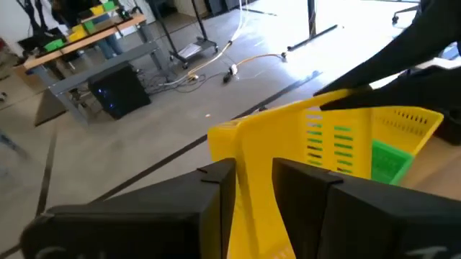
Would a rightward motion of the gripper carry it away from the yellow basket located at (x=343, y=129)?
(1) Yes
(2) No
2
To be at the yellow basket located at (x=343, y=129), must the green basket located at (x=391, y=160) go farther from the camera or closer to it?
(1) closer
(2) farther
1
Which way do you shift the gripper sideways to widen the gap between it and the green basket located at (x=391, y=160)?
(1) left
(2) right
1
